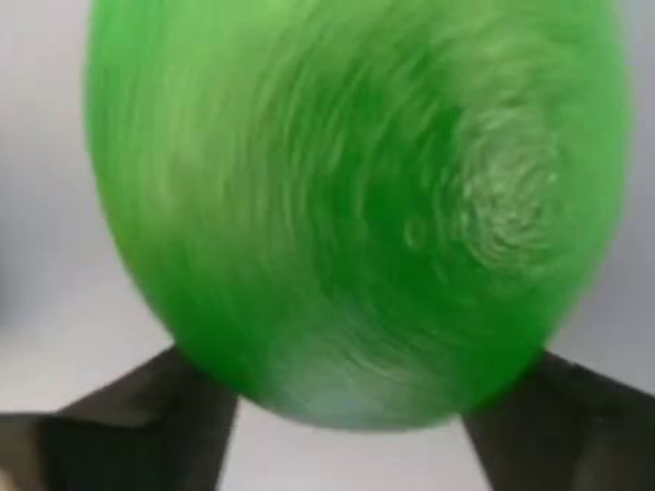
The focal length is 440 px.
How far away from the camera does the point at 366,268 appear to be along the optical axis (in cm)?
6.2

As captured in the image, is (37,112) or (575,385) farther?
(37,112)

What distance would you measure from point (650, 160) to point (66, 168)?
0.133m

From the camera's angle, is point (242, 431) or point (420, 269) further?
point (242, 431)

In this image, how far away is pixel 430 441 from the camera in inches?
4.65

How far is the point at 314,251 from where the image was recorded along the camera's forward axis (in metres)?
0.061

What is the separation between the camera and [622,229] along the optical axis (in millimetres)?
92

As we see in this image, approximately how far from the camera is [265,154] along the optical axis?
57mm

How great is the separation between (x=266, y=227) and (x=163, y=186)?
0.051 feet

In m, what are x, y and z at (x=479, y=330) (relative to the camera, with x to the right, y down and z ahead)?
(0.023, 0.013, 0.068)

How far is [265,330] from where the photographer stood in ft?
0.214

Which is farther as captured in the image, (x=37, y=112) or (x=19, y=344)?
(x=19, y=344)

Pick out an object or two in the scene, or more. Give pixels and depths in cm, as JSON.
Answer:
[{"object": "green lime", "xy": [352, 205], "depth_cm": 5.9}]

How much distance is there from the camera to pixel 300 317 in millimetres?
64

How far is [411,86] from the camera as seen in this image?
5.6cm

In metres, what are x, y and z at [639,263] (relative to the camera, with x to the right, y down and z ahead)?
(0.063, 0.004, 0.094)

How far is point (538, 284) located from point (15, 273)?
0.139 metres

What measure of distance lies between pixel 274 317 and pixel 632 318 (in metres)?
0.080
